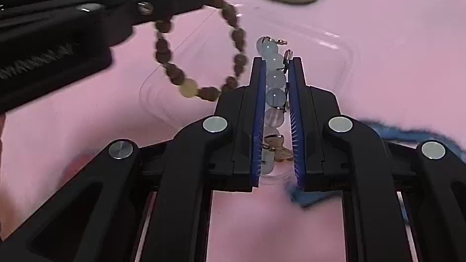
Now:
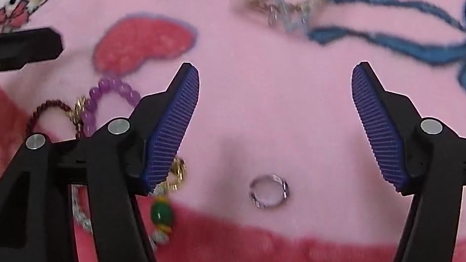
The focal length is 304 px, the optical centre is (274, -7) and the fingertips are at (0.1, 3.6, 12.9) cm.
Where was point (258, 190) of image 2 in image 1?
out of view
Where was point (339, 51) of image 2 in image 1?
[325, 220]
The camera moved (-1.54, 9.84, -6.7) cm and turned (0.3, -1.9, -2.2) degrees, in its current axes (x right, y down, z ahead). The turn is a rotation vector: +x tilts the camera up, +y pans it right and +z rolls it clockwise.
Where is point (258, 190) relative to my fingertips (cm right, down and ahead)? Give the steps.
Match in image 1: out of view, so can't triangulate
Depth ≈ 13.6 cm
Right of the camera ≈ -0.9 cm
Down from the camera ≈ 10.5 cm
From the fingertips = (right, down, depth) - fingertips = (-0.9, 10.5, 13.6) - (0.1, 3.6, 12.9) = (-1.0, 6.9, 0.7) cm
Would closing now pinch that exact spot? no
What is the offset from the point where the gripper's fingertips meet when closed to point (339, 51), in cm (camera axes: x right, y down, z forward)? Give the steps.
Match in image 1: (325, 220)
Lens distortion: too large to triangulate
Depth ≈ 21.1 cm
Right of the camera ≈ 4.6 cm
Down from the camera ≈ 4.2 cm
From the fingertips = (right, down, depth) - fingertips = (4.6, 4.2, 21.1) - (0.1, 3.6, 12.9) = (4.5, 0.6, 8.2) cm
Would closing now pinch that exact spot? no
